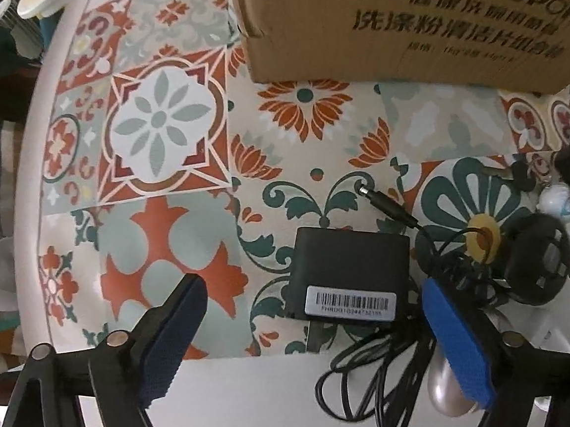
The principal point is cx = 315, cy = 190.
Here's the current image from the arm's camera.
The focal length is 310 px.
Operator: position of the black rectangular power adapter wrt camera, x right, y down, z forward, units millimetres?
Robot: [14, 33, 123]
